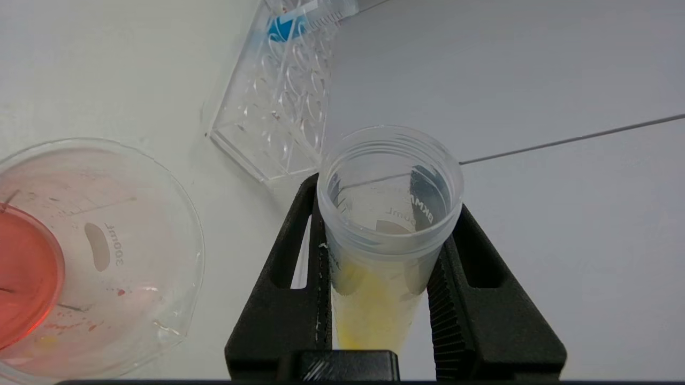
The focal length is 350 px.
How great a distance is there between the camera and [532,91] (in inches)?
15.36

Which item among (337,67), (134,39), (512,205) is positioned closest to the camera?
(134,39)

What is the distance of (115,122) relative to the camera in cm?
23.3

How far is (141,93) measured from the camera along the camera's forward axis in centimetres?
25.6

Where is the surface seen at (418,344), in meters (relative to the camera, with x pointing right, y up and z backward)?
(0.065, -0.131, -0.309)

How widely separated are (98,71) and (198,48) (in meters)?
0.111

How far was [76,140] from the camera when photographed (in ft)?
0.683

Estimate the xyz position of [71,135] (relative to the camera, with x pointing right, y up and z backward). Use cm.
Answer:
(-16.4, 3.7, -20.7)

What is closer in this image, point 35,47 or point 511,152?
point 35,47

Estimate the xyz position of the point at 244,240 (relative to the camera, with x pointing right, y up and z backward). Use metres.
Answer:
(-0.097, -0.041, -0.334)

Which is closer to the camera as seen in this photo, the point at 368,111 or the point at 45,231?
the point at 45,231

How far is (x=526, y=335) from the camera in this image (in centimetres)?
6.9

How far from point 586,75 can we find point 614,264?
0.691 ft

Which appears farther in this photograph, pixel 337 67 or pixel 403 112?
pixel 337 67

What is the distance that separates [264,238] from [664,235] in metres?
0.347

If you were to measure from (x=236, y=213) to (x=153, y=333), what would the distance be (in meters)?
0.128

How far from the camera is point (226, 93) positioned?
34.2 centimetres

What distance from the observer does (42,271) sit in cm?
17.9

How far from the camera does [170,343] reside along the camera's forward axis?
0.243 metres

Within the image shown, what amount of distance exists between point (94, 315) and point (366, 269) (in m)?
0.192

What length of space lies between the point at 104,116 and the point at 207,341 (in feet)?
0.589

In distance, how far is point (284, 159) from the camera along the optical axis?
0.421m

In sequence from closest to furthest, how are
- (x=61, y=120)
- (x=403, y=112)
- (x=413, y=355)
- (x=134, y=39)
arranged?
(x=61, y=120)
(x=134, y=39)
(x=413, y=355)
(x=403, y=112)
